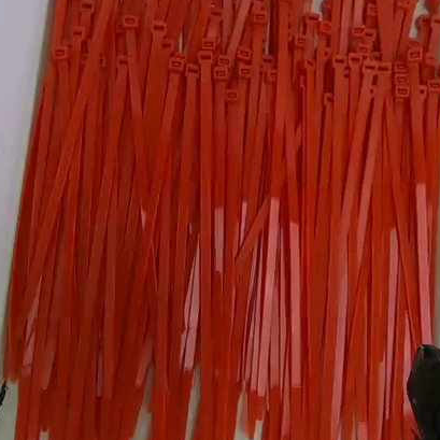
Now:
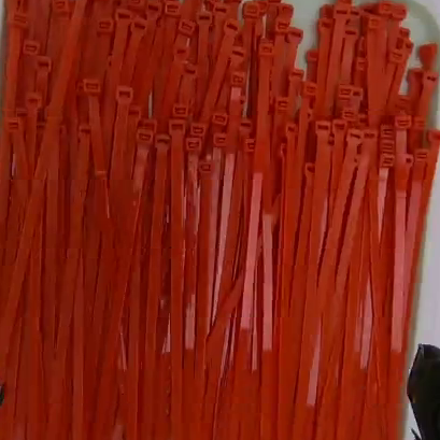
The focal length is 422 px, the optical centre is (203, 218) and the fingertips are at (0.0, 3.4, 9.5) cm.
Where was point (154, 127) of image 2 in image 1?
[184, 57]
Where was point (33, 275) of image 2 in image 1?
[70, 199]
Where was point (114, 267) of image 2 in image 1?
[146, 189]
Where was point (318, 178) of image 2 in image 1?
[337, 107]
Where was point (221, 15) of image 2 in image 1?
out of view
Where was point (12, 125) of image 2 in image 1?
[59, 52]
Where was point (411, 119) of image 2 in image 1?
[422, 53]
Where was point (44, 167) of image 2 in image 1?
[84, 94]
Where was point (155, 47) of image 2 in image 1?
out of view
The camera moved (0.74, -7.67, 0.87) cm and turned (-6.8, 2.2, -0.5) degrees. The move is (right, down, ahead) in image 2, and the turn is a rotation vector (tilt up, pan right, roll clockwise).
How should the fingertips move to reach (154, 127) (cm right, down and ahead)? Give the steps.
In image 1: (184, 57)
Lens distortion: small
With the camera's turn undone = (184, 57) rotated by (6.8, -2.2, 0.5) degrees = (168, -4)
Disparity in y = -4 − 127 = -131 px
Pixels from centre = -4 − 218 = -222 px
Depth = (focal length × move down − pixels from centre × move ahead) / disparity = (422 × (-7.67) − (-222) × 0.87) / (-131) = (-3236.74 − (-193.14)) / (-131) = -3043.6 / (-131) = 23.2 cm
Right of the camera = (x − centre x) × depth / focal length = (154 − 203) × 23.2 / 422 = -2.7 cm
Down from the camera = (y − centre y) × depth / focal length = (127 − 218) × 23.2 / 422 = -5.0 cm
Offset = (right, down, depth) − fingertips = (-2.7, -5.0, 23.2) − (0.0, 3.4, 9.5) = (-2.7, -8.4, 13.7) cm
Is that point where the fingertips would close? no
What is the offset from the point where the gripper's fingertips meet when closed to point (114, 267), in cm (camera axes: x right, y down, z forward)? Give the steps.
In image 1: (146, 189)
Lens distortion: small
With the camera's turn undone = (146, 189) rotated by (6.8, -2.2, 0.5) degrees = (129, 137)
Disparity in y = 137 − 267 = -130 px
Pixels from centre = 137 − 218 = -81 px
Depth = (focal length × move down − pixels from centre × move ahead) / disparity = (422 × (-7.67) − (-81) × 0.87) / (-130) = (-3236.74 − (-70.47)) / (-130) = -3166.27 / (-130) = 24.4 cm
Right of the camera = (x − centre x) × depth / focal length = (114 − 203) × 24.4 / 422 = -5.1 cm
Down from the camera = (y − centre y) × depth / focal length = (267 − 218) × 24.4 / 422 = 2.8 cm
Offset = (right, down, depth) − fingertips = (-5.1, 2.8, 24.4) − (0.0, 3.4, 9.5) = (-5.1, -0.6, 14.9) cm
Is that point where the fingertips would close? no
